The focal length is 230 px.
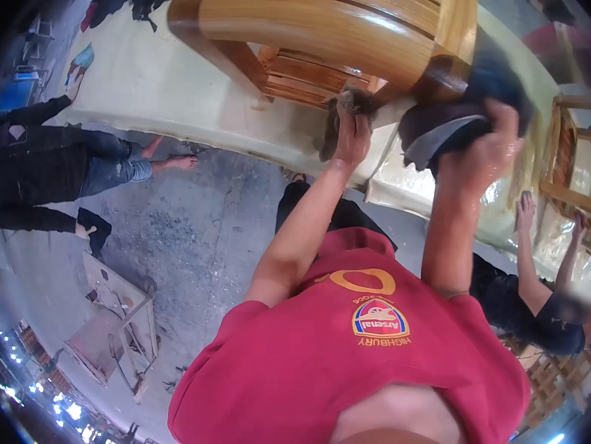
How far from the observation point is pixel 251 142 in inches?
24.42

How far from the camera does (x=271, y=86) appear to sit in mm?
425

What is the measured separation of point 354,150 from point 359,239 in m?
0.221

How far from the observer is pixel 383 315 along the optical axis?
219 millimetres

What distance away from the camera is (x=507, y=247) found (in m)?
0.673

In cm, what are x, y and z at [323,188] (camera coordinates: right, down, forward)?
(4.8, -5.8, 38.4)

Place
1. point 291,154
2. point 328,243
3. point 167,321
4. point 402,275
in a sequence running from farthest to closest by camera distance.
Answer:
point 167,321 > point 291,154 > point 328,243 > point 402,275

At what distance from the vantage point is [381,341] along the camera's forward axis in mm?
182

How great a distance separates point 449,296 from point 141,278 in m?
2.291

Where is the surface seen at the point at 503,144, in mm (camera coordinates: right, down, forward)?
(169, -65, 119)

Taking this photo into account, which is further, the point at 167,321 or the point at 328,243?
the point at 167,321

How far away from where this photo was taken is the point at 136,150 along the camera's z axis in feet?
3.825

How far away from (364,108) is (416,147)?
0.189 metres

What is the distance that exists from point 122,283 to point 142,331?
0.533 meters

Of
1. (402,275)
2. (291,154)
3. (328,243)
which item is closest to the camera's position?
(402,275)

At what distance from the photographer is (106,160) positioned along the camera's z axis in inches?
30.18

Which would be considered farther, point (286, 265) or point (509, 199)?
point (509, 199)

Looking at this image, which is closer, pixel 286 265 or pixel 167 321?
pixel 286 265

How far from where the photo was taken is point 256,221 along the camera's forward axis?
4.982 feet

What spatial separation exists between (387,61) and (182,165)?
1514 mm

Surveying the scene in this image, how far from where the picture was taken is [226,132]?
2.008 ft

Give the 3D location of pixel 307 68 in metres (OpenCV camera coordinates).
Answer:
(0.021, -0.338, 0.419)

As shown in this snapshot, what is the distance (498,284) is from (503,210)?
35.2cm
